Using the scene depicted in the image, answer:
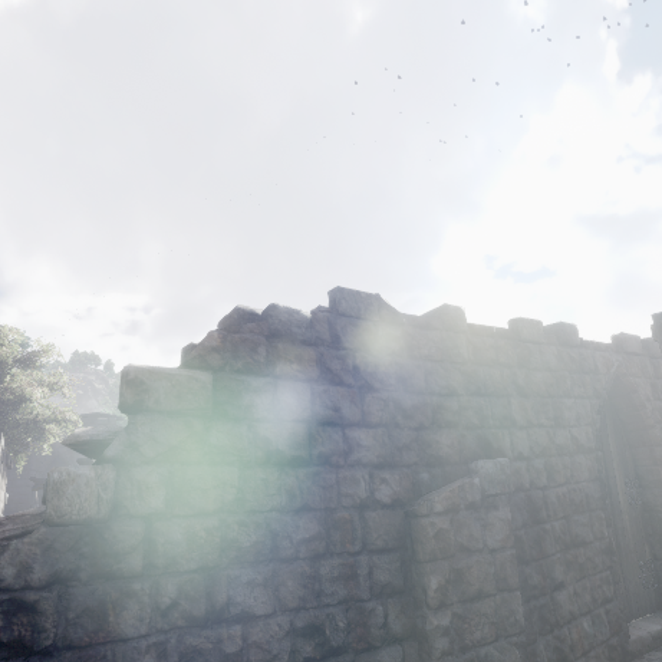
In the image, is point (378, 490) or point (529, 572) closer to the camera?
point (378, 490)

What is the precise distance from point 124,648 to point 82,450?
1.48 meters

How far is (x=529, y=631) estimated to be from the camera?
16.5ft

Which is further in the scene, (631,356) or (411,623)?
(631,356)

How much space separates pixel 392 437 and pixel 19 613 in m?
3.47

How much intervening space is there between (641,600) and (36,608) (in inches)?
333

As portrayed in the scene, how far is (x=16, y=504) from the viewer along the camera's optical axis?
23776 mm

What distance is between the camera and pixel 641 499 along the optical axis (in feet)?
25.2

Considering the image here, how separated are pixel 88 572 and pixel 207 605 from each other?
36.6 inches

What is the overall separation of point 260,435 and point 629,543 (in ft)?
22.5

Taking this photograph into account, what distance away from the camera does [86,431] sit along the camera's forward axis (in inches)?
149

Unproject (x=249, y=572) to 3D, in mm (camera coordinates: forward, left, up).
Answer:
(3716, 685, -2044)

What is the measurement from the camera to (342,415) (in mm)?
4689

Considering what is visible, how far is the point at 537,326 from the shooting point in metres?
6.75

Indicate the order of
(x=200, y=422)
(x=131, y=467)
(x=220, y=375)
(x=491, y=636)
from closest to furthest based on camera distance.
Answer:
(x=131, y=467) → (x=200, y=422) → (x=220, y=375) → (x=491, y=636)

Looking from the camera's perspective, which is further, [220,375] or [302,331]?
[302,331]

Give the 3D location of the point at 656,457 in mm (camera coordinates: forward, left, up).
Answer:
(7810, -5738, -2257)

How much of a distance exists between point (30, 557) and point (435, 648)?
355 cm

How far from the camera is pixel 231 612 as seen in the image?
11.6 feet

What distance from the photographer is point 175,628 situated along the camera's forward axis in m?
3.32

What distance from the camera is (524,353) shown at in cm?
654

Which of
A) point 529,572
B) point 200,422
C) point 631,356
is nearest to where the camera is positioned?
point 200,422

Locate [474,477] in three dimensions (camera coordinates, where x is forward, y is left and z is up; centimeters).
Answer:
(498, -161, -166)
